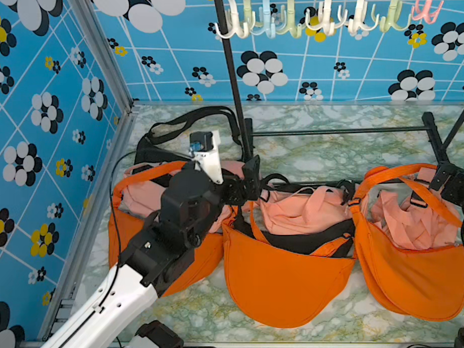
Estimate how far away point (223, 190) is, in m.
0.634
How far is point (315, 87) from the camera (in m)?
1.230
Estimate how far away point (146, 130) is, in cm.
116.4
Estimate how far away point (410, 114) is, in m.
1.204
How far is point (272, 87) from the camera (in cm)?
123.2
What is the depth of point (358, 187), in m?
0.923
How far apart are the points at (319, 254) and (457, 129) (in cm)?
50.5
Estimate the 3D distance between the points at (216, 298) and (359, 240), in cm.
35.2
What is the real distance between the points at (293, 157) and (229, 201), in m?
0.460
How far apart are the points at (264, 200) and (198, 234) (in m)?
0.352
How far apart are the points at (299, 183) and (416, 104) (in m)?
0.514
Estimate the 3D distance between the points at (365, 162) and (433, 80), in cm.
37.7
